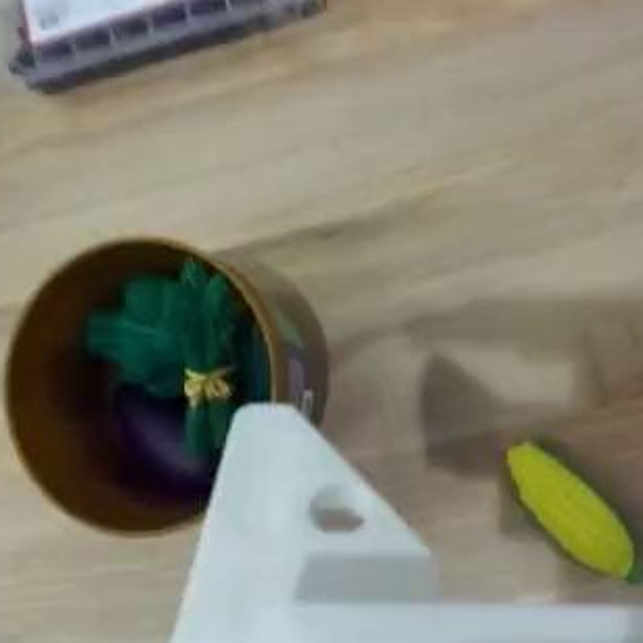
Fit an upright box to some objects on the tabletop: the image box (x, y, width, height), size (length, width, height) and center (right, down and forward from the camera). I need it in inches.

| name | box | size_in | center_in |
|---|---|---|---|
| brown cup | [4, 239, 325, 297] | [6.2, 5.2, 3.3] | [-3.1, 1.2, 16.9] |

